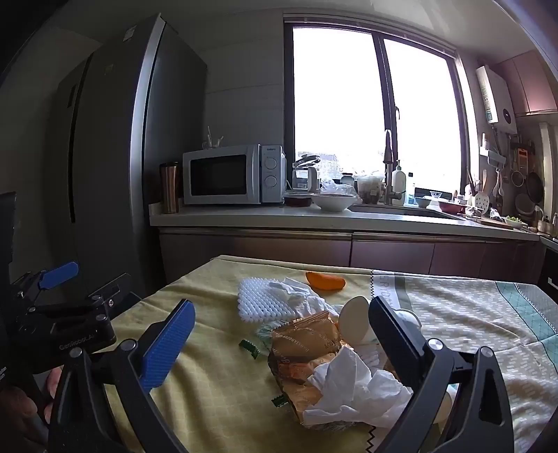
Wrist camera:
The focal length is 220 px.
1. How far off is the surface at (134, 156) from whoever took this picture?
594mm
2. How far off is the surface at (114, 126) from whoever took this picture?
541mm
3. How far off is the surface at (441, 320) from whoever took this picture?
255mm
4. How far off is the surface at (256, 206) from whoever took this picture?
848mm
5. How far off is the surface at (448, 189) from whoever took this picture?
1197mm
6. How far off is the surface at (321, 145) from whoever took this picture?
1219mm
